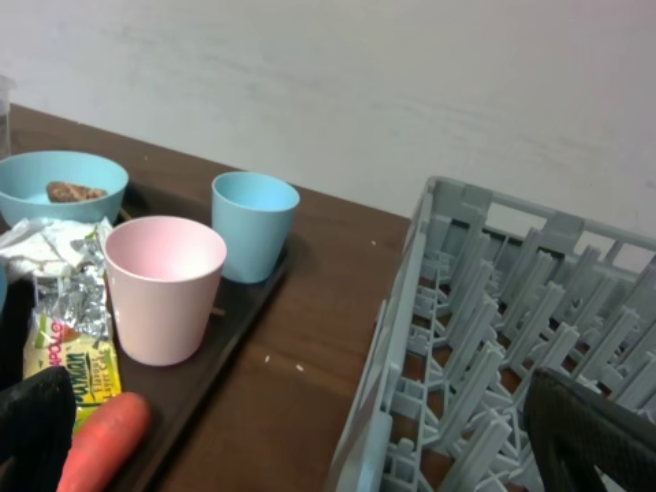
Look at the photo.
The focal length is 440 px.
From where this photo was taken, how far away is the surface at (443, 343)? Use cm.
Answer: ~38.4 centimeters.
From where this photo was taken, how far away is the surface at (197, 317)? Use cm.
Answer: ~28.7 centimeters.
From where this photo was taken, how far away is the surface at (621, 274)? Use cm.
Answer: ~46.8 centimeters.
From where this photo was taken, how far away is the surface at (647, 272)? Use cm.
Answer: ~42.3 centimeters.
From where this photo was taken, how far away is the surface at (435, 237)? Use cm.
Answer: ~50.9 centimeters.
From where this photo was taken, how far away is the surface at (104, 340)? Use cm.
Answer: ~29.0 centimeters.
